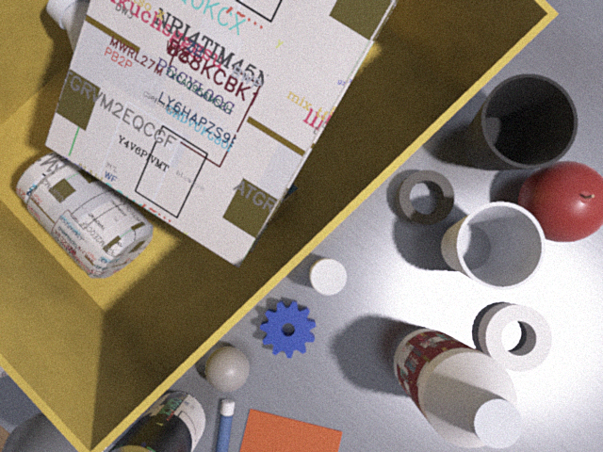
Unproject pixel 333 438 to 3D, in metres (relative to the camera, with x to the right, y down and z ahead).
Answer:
(0.030, 0.200, 0.450)

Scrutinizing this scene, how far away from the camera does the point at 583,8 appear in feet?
1.567

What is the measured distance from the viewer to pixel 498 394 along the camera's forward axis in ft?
1.045

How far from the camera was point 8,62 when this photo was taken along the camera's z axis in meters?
0.411

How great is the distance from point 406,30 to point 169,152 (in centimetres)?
26.5

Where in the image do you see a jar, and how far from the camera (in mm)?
(84,215), 393 mm

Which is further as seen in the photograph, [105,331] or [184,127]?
[105,331]

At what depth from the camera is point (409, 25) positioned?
1.448 ft

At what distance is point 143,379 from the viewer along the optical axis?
0.412 m

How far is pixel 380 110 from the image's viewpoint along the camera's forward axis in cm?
46.8

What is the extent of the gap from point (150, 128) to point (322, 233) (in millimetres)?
137

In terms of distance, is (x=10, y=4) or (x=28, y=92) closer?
(x=10, y=4)

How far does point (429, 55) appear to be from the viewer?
45.2 cm

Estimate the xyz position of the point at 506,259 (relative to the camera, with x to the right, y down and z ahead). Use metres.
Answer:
(0.184, 0.030, 0.429)

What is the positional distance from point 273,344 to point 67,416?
0.186 meters

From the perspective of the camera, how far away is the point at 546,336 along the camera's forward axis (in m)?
0.440

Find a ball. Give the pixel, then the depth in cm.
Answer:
(227, 369), 41.7 cm

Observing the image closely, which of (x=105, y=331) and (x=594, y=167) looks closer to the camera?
(x=105, y=331)

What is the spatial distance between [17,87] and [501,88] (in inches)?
17.03
